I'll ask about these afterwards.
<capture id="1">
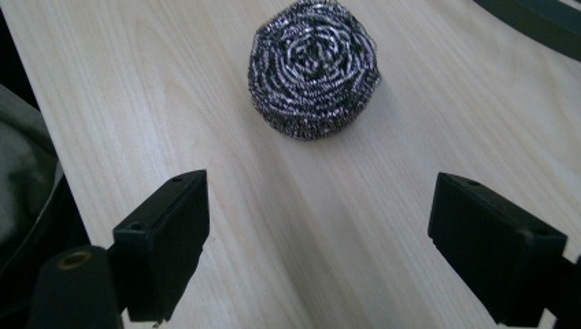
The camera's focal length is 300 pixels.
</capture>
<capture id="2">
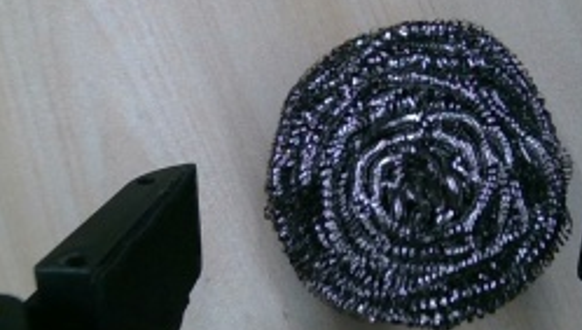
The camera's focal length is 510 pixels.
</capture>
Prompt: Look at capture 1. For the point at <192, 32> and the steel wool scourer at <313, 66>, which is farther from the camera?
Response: the point at <192, 32>

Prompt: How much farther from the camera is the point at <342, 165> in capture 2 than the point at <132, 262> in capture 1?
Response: 2.7 cm

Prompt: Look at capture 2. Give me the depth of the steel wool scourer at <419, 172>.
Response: 8.7 cm

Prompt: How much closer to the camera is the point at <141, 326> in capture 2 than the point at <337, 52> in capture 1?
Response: 4.7 cm

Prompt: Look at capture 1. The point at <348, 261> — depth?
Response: 14.6 cm

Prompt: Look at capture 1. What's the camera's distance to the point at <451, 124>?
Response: 15.6 cm

